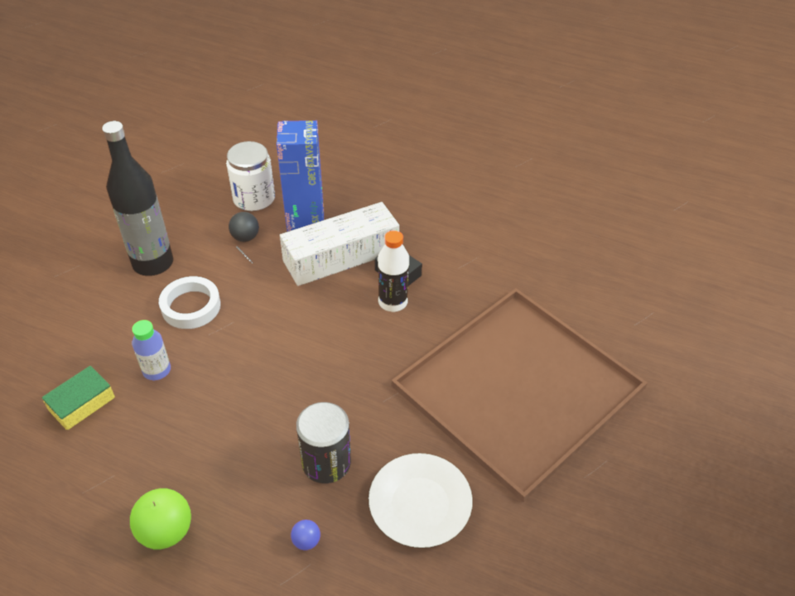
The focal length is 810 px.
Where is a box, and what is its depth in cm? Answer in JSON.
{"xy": [336, 243], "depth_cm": 144.1}
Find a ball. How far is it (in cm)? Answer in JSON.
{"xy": [243, 227], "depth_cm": 149.8}
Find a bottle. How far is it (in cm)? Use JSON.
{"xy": [392, 273], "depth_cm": 135.4}
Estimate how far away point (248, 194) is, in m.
1.562
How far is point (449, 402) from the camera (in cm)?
129.1
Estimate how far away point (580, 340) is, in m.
1.374
